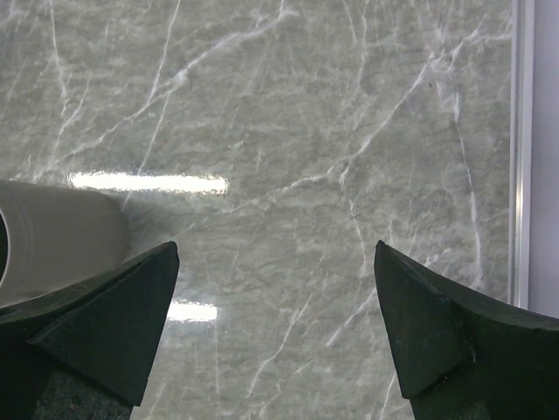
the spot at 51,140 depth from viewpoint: 39.8 cm
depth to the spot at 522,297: 35.9 cm
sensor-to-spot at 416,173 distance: 37.4 cm
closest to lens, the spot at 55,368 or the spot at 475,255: The spot at 55,368
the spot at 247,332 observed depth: 37.7 cm
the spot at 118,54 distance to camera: 39.7 cm
